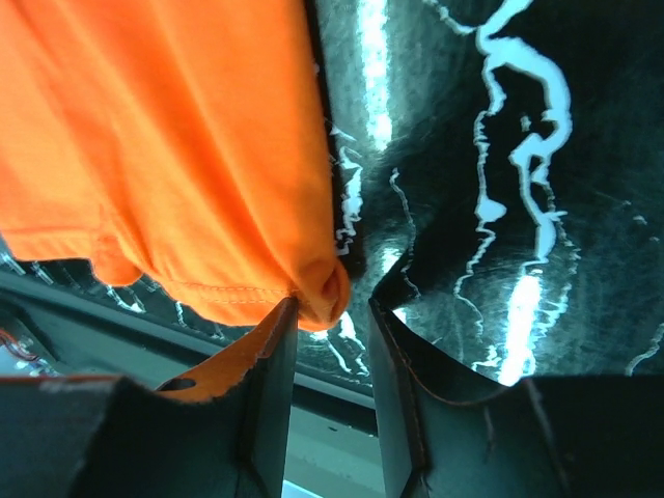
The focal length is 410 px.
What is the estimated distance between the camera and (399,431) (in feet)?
0.248

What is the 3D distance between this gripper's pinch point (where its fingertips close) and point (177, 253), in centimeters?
6.2

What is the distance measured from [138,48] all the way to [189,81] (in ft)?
0.062

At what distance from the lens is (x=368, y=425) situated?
0.213m

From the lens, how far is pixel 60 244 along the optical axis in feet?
0.677

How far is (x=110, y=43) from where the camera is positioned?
11.4 centimetres

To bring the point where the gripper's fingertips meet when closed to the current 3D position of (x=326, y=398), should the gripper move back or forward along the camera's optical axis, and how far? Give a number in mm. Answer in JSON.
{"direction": "forward", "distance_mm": 73}

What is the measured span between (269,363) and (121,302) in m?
0.204

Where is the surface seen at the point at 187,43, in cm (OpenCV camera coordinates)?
(-3.9, -5.5, 10.5)

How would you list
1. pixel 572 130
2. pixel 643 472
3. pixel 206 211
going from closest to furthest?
pixel 643 472 → pixel 572 130 → pixel 206 211

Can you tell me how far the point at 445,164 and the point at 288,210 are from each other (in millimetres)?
48

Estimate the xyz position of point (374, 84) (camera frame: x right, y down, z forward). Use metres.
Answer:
(0.009, -0.042, 0.100)

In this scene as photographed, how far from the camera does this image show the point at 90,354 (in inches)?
13.56

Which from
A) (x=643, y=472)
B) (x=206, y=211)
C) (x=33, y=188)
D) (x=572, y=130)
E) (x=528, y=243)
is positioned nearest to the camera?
(x=643, y=472)

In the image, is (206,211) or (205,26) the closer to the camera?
(205,26)

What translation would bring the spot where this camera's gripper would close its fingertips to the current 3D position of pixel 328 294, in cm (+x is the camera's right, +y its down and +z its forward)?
(-0.1, -0.5, -0.8)

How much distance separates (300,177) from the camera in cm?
11.8

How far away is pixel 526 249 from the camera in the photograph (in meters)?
0.109

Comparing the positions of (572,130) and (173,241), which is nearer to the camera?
(572,130)

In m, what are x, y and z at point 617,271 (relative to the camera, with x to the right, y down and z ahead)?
(0.071, 0.005, 0.101)

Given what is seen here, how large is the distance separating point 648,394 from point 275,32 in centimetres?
9.9

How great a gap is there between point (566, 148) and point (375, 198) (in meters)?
0.051

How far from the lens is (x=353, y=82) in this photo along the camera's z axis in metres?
0.102

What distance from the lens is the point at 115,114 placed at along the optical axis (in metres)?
0.133

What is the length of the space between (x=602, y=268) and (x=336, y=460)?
0.205m

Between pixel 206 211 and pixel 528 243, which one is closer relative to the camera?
pixel 528 243

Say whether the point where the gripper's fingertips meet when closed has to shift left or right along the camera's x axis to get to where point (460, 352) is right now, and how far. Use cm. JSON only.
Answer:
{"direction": "right", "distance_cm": 4.6}
